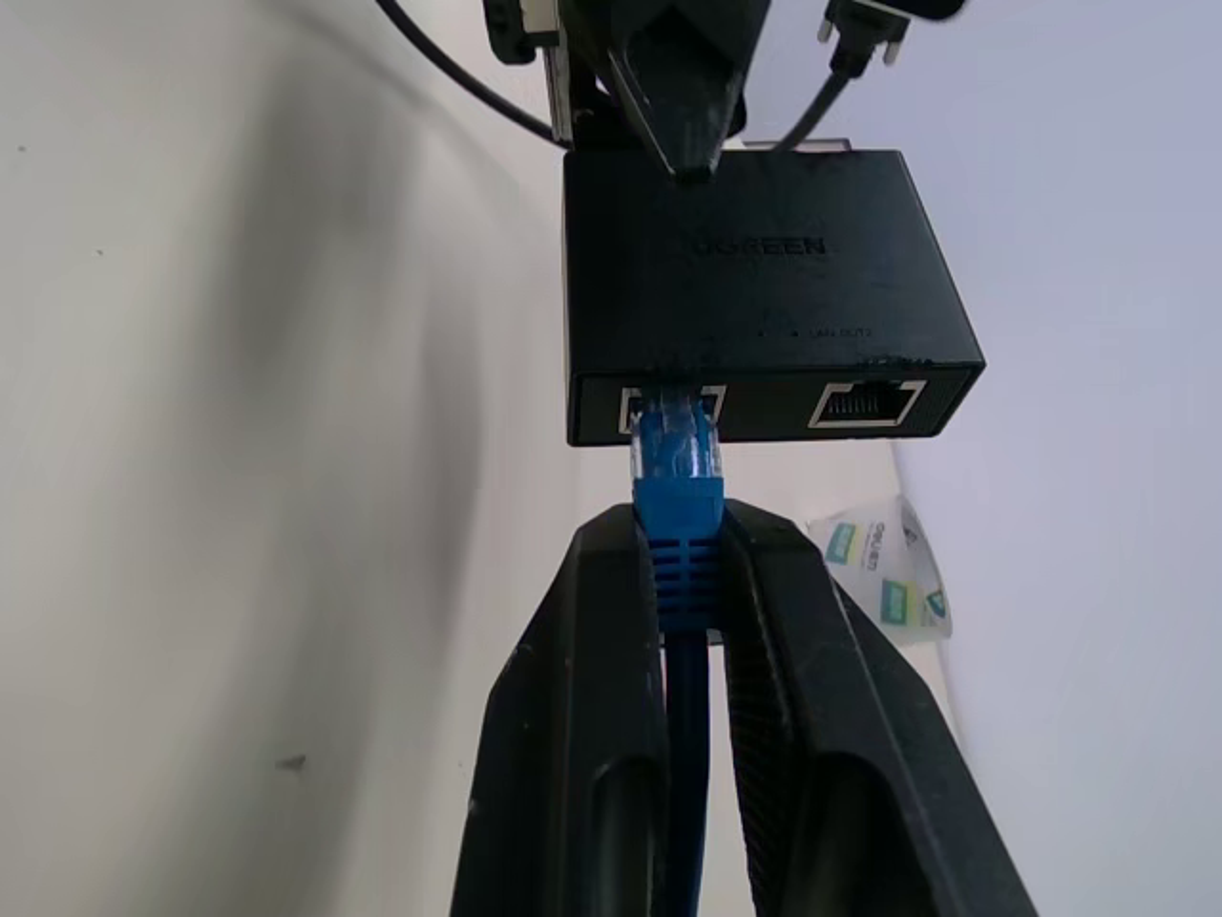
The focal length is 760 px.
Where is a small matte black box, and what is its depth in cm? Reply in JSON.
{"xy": [783, 287], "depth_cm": 11.4}
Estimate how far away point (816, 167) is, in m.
0.130
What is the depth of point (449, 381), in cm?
23.0
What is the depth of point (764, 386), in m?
0.107
